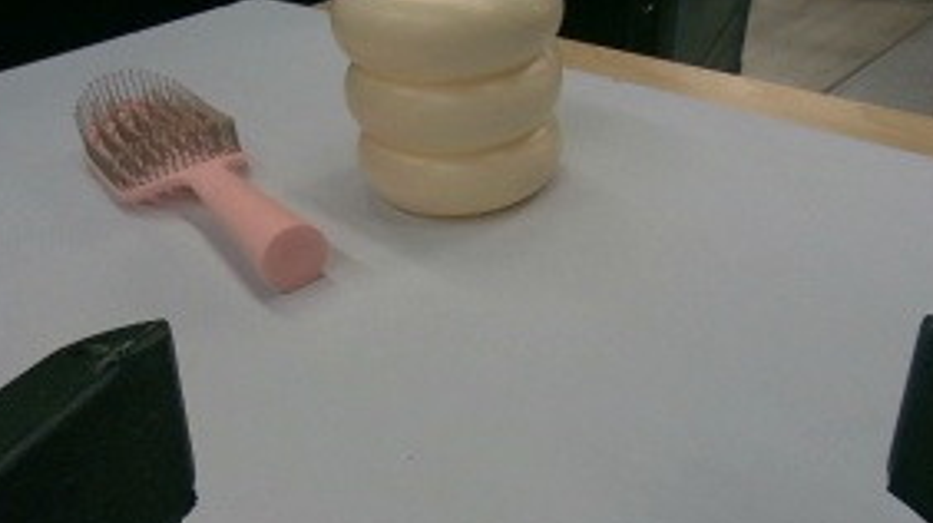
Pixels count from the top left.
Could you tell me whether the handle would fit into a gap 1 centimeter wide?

no

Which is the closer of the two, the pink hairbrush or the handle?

the handle

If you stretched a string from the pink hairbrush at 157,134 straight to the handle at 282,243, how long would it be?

approx. 15.5 centimeters

